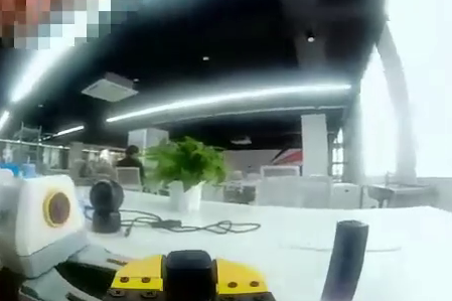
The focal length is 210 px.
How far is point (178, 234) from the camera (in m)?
0.560
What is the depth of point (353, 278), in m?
0.143
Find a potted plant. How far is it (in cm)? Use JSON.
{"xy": [185, 164], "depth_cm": 87.7}
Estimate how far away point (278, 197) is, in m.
1.457
